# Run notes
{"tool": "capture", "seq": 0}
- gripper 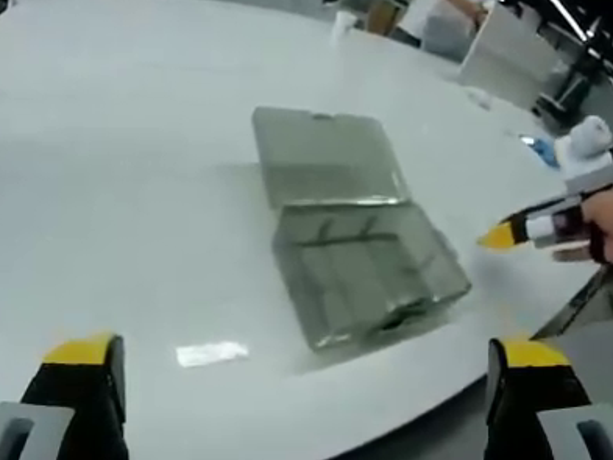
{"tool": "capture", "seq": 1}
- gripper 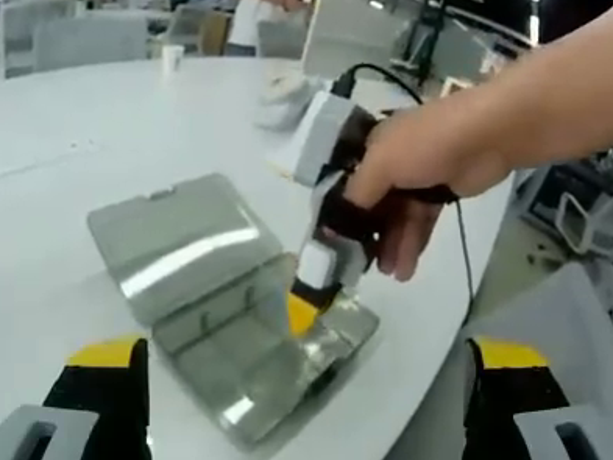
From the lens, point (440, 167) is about 6.8 in away.
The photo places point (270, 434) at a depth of 9.0 in.
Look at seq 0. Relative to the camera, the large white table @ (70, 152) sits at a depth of 11.7 in.
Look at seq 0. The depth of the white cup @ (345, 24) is 36.2 in.
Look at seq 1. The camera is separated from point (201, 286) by 11.1 in.
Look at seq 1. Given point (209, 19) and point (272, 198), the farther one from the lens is point (209, 19).
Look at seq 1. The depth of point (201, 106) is 28.1 in.
